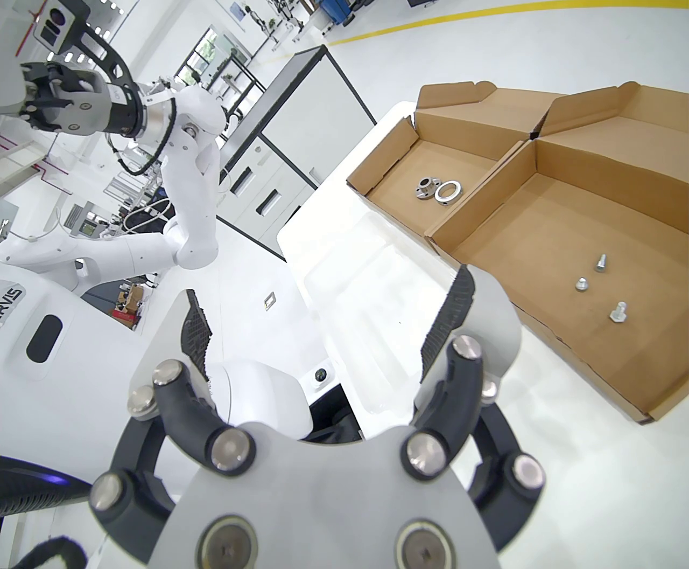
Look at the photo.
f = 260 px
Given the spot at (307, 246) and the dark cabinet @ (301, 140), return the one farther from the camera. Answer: I'd go with the dark cabinet @ (301, 140).
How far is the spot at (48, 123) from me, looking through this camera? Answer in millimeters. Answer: I'd say 252 millimeters.
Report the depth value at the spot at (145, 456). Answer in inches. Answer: Looks like 2.6 inches.
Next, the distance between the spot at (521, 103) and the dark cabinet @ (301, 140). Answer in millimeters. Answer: That's roughly 719 millimeters.
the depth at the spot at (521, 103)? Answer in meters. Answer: Somewhere near 0.551 meters.
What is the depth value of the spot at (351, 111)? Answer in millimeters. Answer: Close to 992 millimeters.
